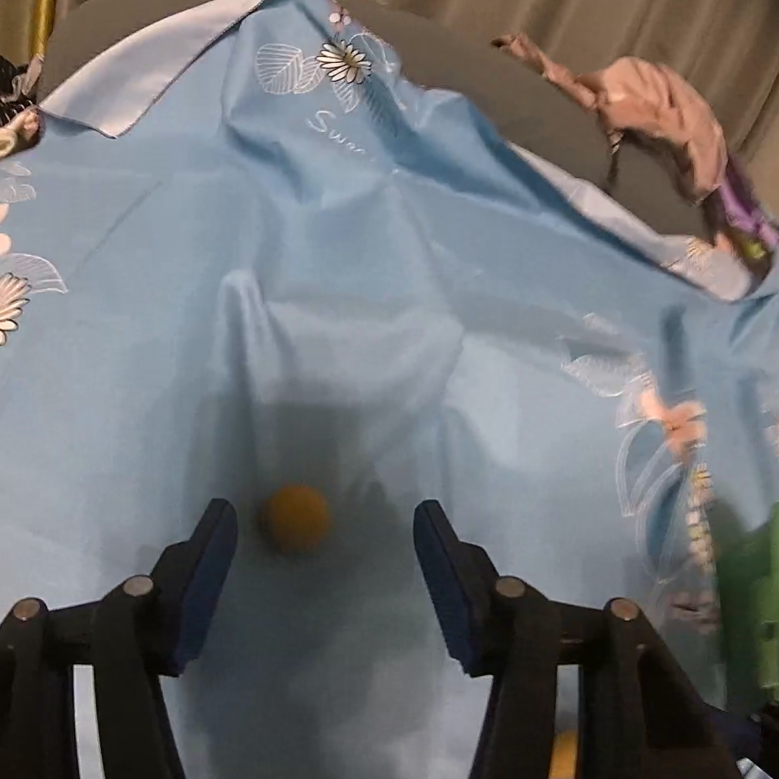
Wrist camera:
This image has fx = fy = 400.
Measured across, the small yellow-orange fruit near (295, 515) comes to 2.6 centimeters.
The depth at the small yellow-orange fruit near (295, 515) is 13.8 centimeters.
